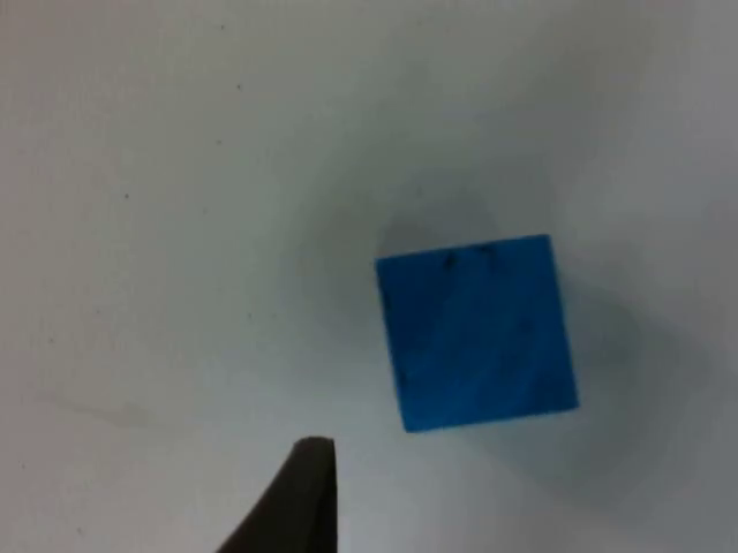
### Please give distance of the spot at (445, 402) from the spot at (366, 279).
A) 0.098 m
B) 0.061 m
B

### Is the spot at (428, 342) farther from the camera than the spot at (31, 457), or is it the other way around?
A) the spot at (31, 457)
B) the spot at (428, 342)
A

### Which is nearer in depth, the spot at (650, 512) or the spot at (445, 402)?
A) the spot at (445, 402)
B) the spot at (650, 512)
A

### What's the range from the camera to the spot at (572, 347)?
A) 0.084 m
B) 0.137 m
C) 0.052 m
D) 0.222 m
D

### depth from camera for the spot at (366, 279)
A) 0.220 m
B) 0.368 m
A

